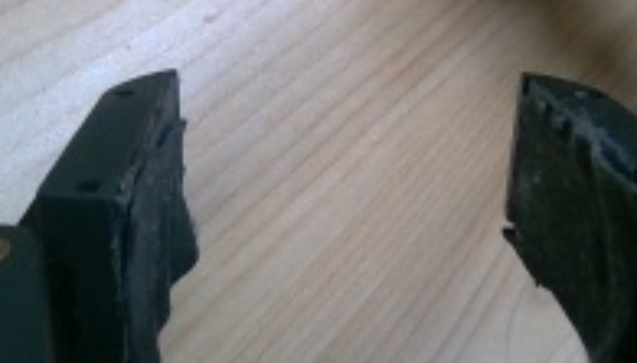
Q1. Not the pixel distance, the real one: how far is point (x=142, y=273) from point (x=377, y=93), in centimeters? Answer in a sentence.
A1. It comes to 9.4 centimetres.

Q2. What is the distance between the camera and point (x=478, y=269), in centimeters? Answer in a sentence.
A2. The depth is 16.1 centimetres.

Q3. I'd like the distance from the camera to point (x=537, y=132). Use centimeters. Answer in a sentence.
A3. I'd estimate 9.7 centimetres.

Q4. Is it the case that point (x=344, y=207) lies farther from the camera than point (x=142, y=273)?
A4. yes

